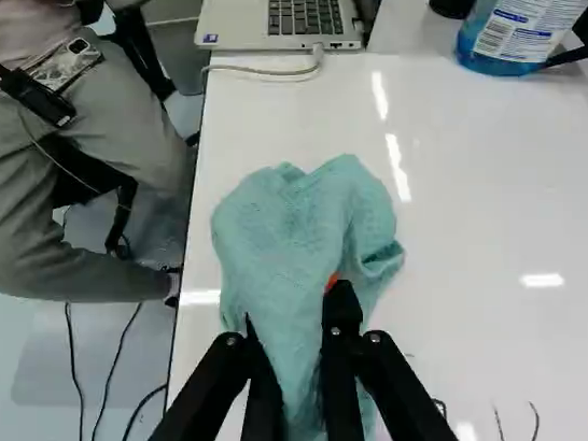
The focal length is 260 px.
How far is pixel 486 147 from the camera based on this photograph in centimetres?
27.1

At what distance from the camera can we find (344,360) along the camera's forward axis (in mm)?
110

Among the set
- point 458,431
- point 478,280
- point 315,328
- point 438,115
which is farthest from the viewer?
point 438,115

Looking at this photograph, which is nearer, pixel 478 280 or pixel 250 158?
pixel 478 280

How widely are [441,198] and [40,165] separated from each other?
2.439 feet

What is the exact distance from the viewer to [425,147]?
273mm

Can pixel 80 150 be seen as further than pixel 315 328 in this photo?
Yes

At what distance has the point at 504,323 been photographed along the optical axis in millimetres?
193

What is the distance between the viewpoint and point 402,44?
1.163 ft

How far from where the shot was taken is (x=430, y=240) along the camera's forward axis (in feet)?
0.74

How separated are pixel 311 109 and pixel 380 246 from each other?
0.632ft

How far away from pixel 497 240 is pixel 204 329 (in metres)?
0.26

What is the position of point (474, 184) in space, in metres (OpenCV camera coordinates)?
(0.181, -0.036, 0.251)

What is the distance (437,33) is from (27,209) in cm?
77.5

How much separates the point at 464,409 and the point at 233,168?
276mm

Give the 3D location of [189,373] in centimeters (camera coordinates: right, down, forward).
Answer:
(-7.5, 11.0, 18.2)

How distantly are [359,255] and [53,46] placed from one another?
76.8cm

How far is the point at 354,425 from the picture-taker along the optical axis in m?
0.09

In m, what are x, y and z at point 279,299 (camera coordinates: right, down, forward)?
(-0.007, 0.038, 0.120)

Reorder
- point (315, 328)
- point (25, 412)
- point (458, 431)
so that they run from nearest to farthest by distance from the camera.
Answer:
point (315, 328)
point (458, 431)
point (25, 412)

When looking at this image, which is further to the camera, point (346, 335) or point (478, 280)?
point (478, 280)

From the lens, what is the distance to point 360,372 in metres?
0.12

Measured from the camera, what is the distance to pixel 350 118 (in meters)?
0.29
